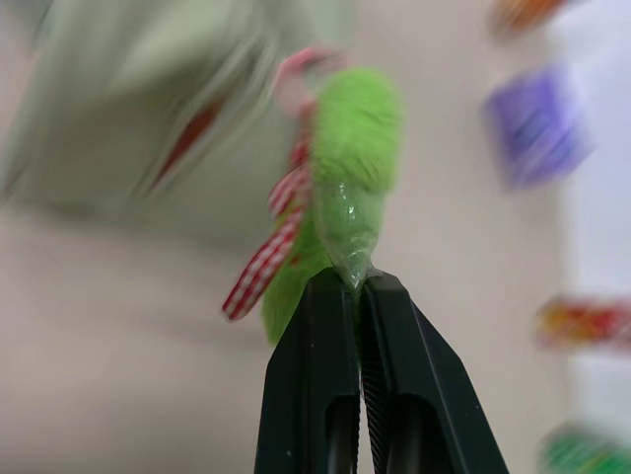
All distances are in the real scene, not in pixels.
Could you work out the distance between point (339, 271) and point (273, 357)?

roughly 2.8 centimeters

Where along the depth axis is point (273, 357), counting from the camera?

roughly 6.8 centimeters

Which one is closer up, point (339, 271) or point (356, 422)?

point (356, 422)

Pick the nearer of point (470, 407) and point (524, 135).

point (470, 407)

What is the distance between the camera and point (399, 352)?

roughly 6.6 centimeters

